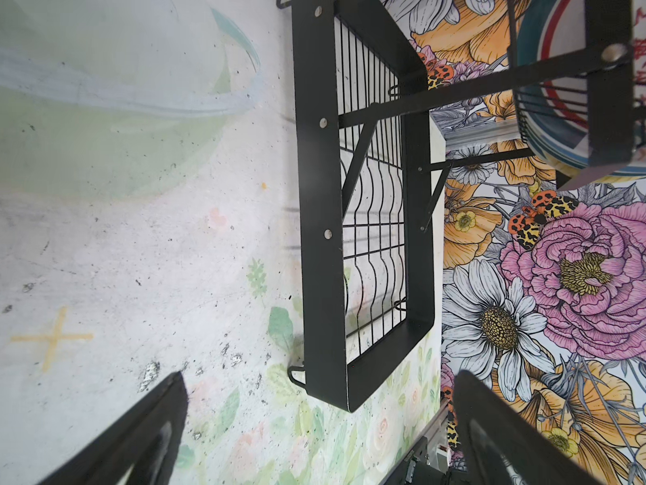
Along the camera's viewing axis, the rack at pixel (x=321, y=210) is 250 millimetres out.
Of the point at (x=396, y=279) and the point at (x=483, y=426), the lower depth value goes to the point at (x=483, y=426).
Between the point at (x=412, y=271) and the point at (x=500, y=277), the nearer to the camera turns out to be the point at (x=412, y=271).
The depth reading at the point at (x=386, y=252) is 451 millimetres.
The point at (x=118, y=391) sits 176 millimetres from the camera.
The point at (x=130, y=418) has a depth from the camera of 72 millimetres.
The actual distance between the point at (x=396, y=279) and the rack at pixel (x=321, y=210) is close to 281 millimetres.
